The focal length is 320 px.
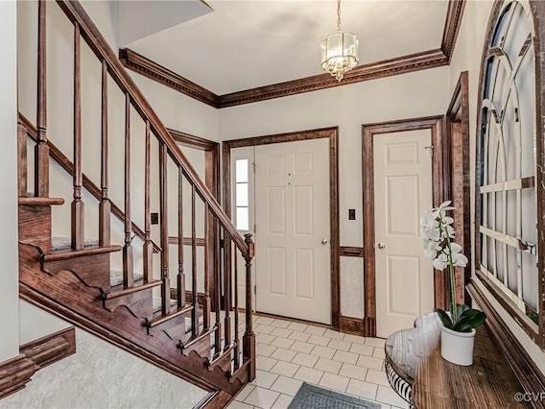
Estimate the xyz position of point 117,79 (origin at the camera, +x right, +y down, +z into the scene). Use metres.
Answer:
(-0.67, -0.54, 1.36)

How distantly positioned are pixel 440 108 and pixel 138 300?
109 inches

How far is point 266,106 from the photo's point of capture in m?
3.54

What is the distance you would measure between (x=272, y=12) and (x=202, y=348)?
7.15ft

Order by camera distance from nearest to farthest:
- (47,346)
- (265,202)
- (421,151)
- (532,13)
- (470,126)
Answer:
1. (532,13)
2. (47,346)
3. (470,126)
4. (421,151)
5. (265,202)

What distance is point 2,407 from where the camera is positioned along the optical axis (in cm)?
110

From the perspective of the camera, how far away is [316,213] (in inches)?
131

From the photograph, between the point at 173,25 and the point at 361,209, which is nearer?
the point at 173,25

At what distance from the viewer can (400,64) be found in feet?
9.38

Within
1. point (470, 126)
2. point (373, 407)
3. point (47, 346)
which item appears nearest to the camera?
point (47, 346)

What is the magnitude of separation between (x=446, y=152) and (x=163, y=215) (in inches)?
93.8

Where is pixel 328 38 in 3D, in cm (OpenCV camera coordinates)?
(35, -104, 199)

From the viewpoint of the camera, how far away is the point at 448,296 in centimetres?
270

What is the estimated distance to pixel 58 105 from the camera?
2027mm

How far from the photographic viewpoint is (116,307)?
4.32 feet

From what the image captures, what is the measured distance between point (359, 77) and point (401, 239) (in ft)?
5.21

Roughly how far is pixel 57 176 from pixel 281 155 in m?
2.14

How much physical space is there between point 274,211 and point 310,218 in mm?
427

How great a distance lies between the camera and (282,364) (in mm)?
2550

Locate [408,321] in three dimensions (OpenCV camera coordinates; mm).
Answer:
(1239, 1065, 2904)

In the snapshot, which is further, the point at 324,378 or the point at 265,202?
the point at 265,202

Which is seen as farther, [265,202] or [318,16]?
[265,202]

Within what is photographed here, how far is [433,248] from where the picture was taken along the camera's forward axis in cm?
114
